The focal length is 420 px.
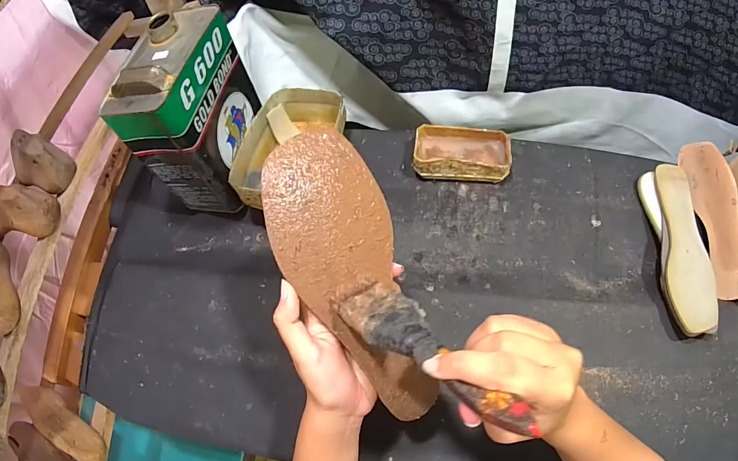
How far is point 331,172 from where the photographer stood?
290mm

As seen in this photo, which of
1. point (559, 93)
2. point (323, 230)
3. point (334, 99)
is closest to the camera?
point (323, 230)

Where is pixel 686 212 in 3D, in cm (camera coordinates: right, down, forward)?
(43.9, -3.6, 46.1)

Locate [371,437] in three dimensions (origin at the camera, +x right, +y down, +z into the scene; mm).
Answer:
(-2, 229, 426)

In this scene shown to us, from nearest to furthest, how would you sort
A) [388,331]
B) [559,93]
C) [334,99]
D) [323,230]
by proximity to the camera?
1. [388,331]
2. [323,230]
3. [334,99]
4. [559,93]

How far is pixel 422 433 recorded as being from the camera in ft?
1.373

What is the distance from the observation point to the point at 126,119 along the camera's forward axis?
38.2cm

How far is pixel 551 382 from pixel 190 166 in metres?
0.455

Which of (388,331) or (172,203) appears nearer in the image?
(388,331)

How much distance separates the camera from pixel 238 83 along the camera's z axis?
1.728 feet

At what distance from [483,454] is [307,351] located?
0.264m

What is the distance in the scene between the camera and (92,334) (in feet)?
1.703

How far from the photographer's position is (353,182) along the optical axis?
296 millimetres

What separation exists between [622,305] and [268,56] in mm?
704

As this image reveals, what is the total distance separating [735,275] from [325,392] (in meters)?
0.576

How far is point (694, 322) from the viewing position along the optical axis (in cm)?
38.8

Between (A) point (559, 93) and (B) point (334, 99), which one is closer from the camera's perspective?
(B) point (334, 99)

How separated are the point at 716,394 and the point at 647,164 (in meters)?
0.361

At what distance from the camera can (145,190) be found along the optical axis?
0.625 metres

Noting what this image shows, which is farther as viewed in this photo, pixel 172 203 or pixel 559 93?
pixel 559 93

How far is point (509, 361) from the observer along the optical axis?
191 mm

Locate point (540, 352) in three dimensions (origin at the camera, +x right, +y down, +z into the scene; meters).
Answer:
(0.089, 0.063, 0.199)

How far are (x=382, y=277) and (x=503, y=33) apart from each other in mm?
468
